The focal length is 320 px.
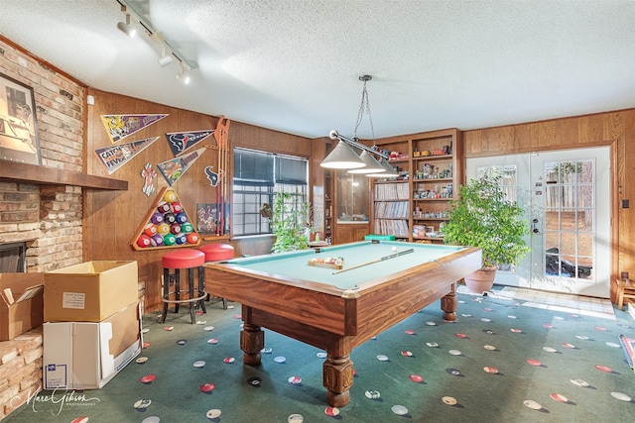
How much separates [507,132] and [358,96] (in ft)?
8.70

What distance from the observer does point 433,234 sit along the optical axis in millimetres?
5285

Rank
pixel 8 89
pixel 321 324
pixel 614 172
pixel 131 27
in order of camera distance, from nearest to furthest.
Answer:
pixel 321 324 → pixel 131 27 → pixel 8 89 → pixel 614 172

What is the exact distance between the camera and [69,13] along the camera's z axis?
2.03 m

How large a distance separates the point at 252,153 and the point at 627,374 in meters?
4.58

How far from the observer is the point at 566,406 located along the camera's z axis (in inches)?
76.7

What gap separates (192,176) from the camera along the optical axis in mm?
4160

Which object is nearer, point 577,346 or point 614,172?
point 577,346

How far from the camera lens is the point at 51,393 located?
6.98 ft

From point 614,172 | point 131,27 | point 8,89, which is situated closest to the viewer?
point 131,27

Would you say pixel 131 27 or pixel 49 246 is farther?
pixel 49 246

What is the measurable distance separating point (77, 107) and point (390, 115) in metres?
3.52

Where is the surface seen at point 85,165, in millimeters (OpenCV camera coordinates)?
(-2351, -463, 3297)

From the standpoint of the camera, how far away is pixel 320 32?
2.27 meters

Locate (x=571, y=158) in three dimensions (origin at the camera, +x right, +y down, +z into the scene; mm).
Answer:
(3435, -726, 4402)

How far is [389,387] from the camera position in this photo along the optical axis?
7.07 ft

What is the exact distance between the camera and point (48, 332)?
2180mm

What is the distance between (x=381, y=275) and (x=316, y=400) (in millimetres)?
878

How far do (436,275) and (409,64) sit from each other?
1.77m

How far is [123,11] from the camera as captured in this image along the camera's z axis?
1.95m

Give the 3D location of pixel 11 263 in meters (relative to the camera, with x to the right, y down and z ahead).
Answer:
(-2.48, 0.42, 2.63)

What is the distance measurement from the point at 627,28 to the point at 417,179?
3.37 meters

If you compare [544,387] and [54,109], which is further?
[54,109]
